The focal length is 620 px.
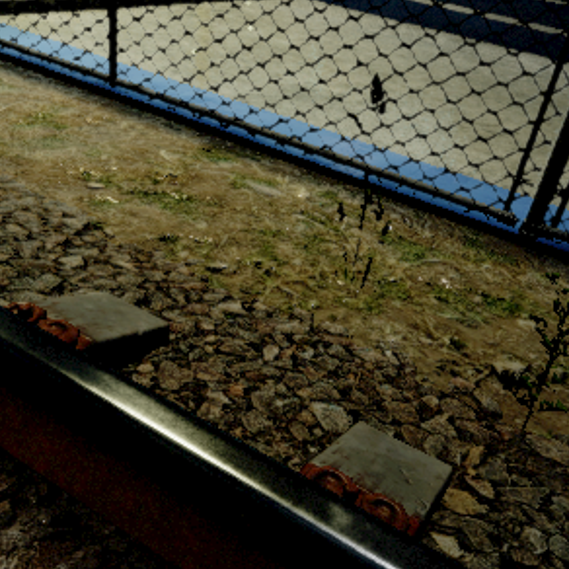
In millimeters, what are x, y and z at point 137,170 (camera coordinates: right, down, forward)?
(-630, -479, 2717)

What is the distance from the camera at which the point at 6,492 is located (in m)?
1.11

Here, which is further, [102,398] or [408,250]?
[408,250]

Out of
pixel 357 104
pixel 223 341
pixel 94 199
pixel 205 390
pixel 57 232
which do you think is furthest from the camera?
pixel 357 104

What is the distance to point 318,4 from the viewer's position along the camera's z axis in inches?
299

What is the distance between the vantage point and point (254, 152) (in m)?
3.11

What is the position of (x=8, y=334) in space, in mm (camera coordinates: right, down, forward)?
(-461, 86, 1046)

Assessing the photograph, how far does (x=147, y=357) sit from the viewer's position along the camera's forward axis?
153cm

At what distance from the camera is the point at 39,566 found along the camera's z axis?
99 centimetres

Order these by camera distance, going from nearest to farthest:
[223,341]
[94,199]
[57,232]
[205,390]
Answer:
1. [205,390]
2. [223,341]
3. [57,232]
4. [94,199]

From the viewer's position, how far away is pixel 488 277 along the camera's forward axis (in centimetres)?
234

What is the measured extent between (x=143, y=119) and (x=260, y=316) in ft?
6.05

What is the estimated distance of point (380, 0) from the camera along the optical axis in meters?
7.49

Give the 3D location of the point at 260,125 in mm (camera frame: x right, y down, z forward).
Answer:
(-128, -825, 3348)

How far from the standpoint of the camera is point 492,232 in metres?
2.67

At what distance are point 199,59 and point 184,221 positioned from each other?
95.1 inches

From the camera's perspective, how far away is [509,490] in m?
1.35

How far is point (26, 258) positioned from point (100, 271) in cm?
22

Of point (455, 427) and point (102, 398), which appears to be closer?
point (102, 398)

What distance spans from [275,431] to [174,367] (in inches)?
12.1

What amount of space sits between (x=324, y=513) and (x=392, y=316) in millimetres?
1245

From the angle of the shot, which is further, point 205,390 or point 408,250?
point 408,250

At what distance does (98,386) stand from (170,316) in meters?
0.76
